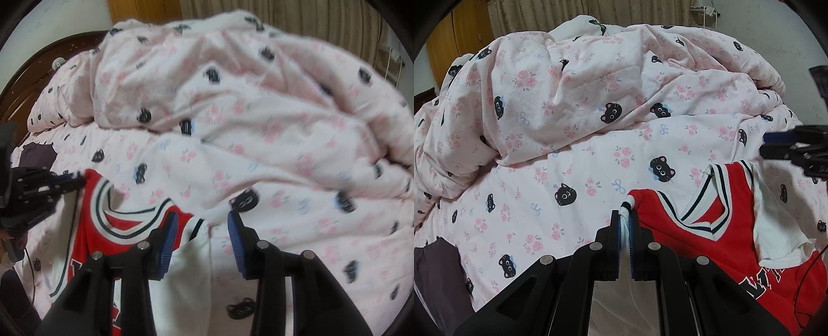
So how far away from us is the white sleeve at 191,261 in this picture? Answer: 14.4 centimetres
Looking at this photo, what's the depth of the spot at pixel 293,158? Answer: 16.1 centimetres
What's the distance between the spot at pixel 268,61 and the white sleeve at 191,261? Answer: 29.3 centimetres
